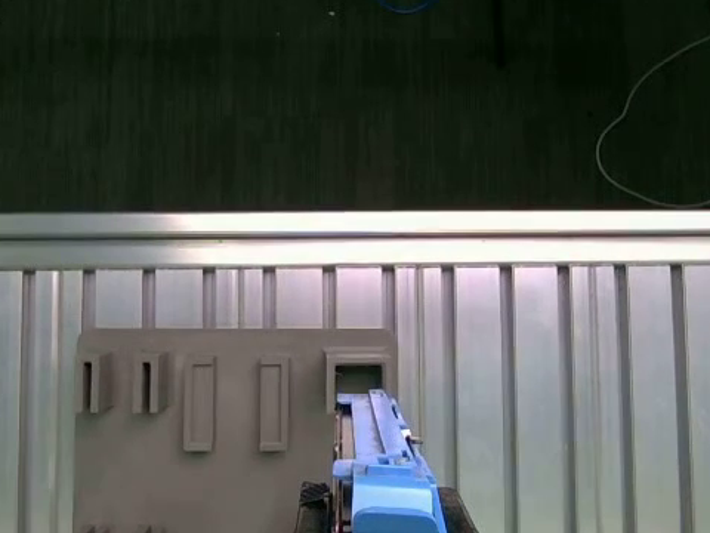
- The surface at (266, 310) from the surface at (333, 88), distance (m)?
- About 0.943 m.
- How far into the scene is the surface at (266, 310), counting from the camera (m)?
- Depth: 0.388 m.
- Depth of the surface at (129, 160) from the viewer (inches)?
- I'd estimate 47.6 in.
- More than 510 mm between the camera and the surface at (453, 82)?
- Yes
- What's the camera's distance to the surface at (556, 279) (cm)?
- Its depth is about 40.2 cm.
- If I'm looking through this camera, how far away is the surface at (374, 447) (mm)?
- About 168 mm from the camera.
